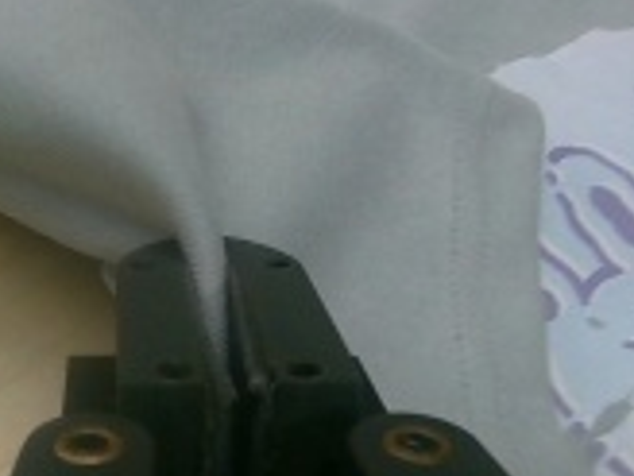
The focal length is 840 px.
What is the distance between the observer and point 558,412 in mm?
141

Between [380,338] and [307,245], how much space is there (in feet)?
0.06

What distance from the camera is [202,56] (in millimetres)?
151

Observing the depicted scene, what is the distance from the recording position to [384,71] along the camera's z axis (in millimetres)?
167

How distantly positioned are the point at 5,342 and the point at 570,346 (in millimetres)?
95

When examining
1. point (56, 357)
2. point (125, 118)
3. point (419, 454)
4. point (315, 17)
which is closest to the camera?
point (419, 454)

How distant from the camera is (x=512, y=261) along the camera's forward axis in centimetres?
15.3

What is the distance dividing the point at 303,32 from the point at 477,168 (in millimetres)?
41

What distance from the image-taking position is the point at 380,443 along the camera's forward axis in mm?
76

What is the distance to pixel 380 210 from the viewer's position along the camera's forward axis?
15.0cm

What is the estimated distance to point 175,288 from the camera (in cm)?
9.5

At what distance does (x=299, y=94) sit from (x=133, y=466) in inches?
3.90

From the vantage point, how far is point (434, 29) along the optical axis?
0.19m

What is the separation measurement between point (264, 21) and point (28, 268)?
0.212 feet

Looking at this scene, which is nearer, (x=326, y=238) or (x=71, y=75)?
(x=71, y=75)

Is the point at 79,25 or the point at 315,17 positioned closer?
the point at 79,25

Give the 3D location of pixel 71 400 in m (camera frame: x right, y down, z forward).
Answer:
(-0.025, 0.017, 0.084)

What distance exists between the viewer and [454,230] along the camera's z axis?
15.3 centimetres

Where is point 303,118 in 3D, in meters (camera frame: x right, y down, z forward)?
(-0.003, -0.021, 0.151)

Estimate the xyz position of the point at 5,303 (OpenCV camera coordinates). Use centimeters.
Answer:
(-5.3, 1.1, 13.7)

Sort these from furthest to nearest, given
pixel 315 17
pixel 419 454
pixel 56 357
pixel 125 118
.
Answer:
1. pixel 315 17
2. pixel 56 357
3. pixel 125 118
4. pixel 419 454

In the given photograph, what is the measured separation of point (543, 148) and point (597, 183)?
1.3 centimetres

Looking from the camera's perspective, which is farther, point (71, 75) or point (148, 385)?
point (71, 75)
